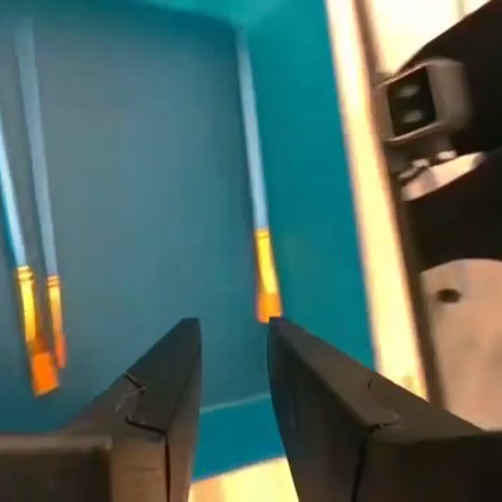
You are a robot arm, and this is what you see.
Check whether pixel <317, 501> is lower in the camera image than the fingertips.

yes

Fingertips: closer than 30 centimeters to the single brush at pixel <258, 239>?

yes

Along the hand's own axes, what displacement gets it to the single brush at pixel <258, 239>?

2.7 centimeters to the right, 2.7 centimeters down, 15.9 centimeters forward

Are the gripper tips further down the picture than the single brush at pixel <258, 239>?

yes

